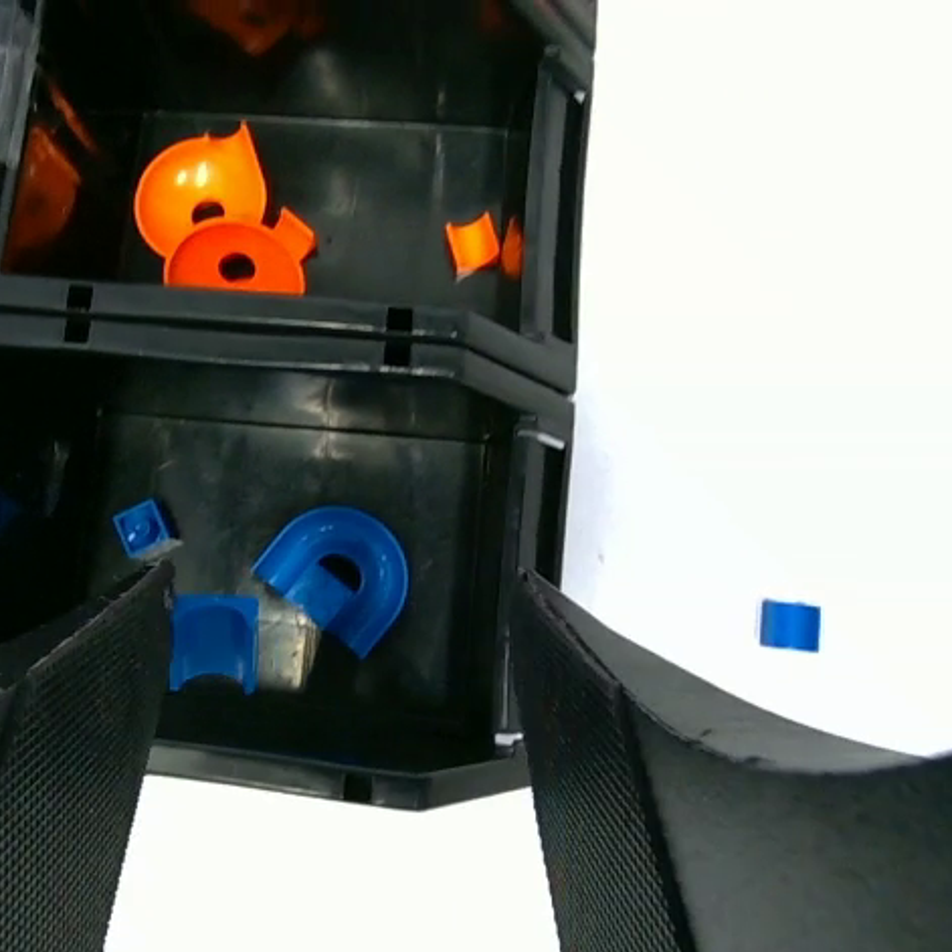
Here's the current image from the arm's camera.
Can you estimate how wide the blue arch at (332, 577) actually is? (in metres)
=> roughly 0.048 m
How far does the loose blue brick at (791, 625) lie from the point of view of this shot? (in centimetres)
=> roughly 26.9 cm
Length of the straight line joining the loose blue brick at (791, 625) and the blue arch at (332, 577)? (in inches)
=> roughly 6.2 in
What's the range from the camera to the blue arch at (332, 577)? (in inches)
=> roughly 10.3 in
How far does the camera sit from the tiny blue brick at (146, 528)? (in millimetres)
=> roughly 279 mm
